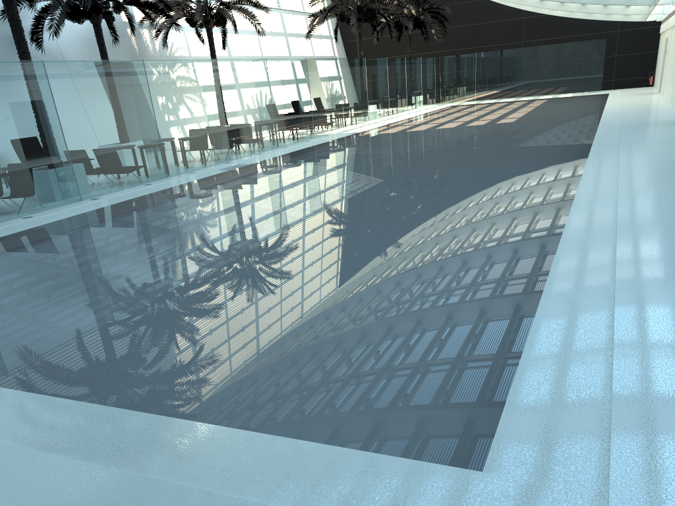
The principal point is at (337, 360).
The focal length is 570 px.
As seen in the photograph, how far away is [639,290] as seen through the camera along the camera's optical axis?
15.3 feet

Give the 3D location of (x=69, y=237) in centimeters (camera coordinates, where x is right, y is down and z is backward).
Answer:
(-418, -191, -897)

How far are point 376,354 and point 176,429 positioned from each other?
1493 millimetres

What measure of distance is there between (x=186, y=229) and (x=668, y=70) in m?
24.4

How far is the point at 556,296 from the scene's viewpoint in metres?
4.82

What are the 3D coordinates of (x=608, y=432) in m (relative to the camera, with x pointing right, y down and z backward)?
(1.40, 0.38, -2.97)

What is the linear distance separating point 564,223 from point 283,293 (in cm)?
372

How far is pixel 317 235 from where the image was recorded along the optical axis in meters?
7.60

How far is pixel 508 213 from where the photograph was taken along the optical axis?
25.5ft

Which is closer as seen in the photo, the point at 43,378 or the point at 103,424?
the point at 103,424

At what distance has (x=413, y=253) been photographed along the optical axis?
21.0ft

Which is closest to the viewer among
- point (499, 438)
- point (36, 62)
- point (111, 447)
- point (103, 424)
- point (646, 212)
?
point (499, 438)

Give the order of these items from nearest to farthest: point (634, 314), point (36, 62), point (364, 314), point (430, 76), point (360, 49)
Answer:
point (634, 314) < point (364, 314) < point (36, 62) < point (360, 49) < point (430, 76)

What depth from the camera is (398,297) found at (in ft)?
17.0

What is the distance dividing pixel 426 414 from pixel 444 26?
35.8m

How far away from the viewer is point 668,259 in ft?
17.4

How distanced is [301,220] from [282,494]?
640 centimetres

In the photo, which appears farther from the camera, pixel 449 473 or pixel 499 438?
pixel 499 438

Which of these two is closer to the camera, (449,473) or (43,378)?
(449,473)

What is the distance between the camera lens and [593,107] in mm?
23346

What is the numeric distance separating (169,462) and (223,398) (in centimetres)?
73

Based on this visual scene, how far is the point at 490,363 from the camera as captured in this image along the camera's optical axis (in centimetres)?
385

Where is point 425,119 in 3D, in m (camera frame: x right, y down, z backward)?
(3.93, -10.73, -25.65)
